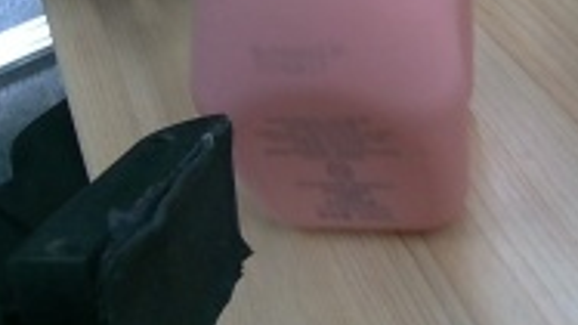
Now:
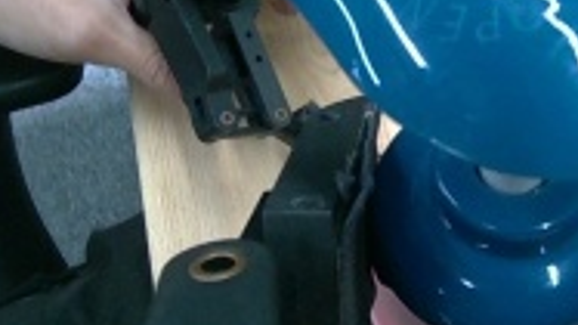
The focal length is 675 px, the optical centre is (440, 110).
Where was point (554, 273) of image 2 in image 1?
moved
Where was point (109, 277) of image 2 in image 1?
[35, 165]
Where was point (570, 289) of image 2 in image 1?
moved
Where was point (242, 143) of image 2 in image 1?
out of view
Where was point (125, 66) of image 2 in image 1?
out of view
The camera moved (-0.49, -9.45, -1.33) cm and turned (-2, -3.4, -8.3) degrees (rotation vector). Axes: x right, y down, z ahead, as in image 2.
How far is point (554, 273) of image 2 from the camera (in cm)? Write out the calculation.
Match in image 1: it moved, so can't triangulate
Estimated depth ≈ 7.9 cm
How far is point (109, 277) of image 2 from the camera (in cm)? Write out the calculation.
Match in image 1: (35, 165)
Lens distortion: small
Without the rotation = (35, 165) rotated by (2, 3.4, 8.3) degrees = (86, 86)
Parallax in y = 86 - 277 = -191 px
Pixels from centre = 86 - 110 = -24 px
Depth = (focal length × move down - pixels from centre × move ahead) / parallax = (675 × (-9.45) - (-24) × (-1.33)) / (-191) = (-6378.75 - 31.92) / (-191) = -6410.67 / (-191) = 33.6 cm
